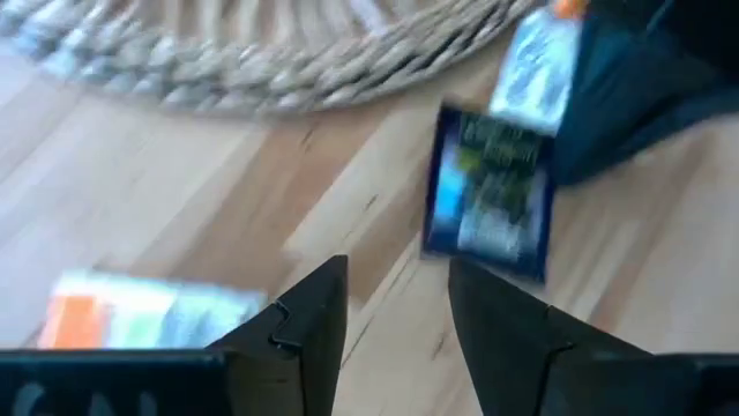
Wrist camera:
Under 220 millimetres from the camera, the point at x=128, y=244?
Yes
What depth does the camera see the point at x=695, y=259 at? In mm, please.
182 millimetres
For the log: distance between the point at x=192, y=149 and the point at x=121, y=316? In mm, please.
73 millimetres
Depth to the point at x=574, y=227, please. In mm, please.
178 millimetres
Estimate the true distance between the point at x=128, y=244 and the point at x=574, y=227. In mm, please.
199 millimetres
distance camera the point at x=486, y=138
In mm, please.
169 millimetres
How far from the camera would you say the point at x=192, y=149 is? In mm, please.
163 millimetres
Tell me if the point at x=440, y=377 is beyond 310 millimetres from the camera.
No
